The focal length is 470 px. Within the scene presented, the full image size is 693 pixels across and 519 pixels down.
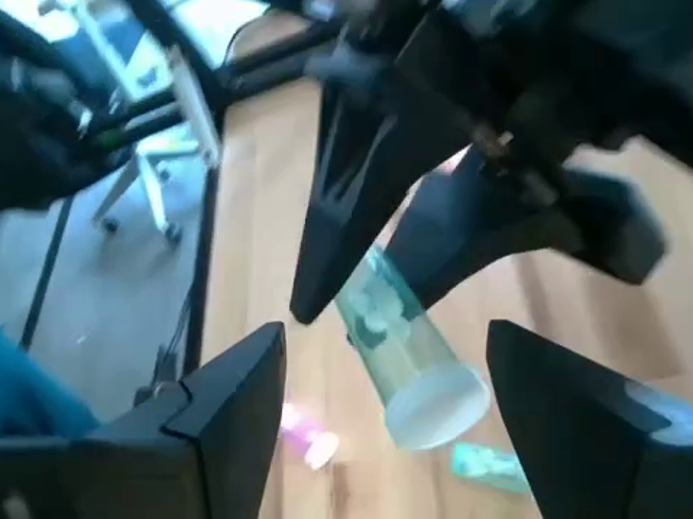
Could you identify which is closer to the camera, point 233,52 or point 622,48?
point 622,48

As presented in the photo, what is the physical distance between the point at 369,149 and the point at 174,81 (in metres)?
0.543

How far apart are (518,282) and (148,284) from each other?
5.443 ft

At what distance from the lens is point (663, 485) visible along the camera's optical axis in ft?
0.183

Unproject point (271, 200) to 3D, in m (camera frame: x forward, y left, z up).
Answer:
(0.546, 0.087, 0.069)

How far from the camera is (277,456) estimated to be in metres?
0.397

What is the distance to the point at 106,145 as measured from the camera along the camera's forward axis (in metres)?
0.733

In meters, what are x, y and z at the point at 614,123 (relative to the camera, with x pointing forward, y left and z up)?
(0.121, -0.070, 0.035)

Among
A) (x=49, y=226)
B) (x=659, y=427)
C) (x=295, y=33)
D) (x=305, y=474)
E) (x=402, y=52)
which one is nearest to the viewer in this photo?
(x=659, y=427)

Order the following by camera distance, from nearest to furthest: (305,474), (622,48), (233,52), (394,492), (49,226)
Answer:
(622,48) → (394,492) → (305,474) → (233,52) → (49,226)

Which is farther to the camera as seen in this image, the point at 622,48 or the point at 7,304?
the point at 7,304

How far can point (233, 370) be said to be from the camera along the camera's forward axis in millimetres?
78

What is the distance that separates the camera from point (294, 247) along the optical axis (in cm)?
50.0

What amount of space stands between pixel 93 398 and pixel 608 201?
183.0 centimetres

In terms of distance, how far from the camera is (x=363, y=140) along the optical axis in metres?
0.144

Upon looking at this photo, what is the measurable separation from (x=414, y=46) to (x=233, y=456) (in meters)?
0.113

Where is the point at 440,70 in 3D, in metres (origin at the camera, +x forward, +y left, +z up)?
(0.132, -0.027, 0.054)

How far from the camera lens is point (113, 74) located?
4.908ft

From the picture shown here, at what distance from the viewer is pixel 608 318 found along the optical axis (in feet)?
1.151

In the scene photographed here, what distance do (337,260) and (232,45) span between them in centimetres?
70.2

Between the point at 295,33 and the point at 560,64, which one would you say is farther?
the point at 295,33

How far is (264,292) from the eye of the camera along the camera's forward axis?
48.6 cm

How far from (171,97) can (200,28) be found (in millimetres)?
132
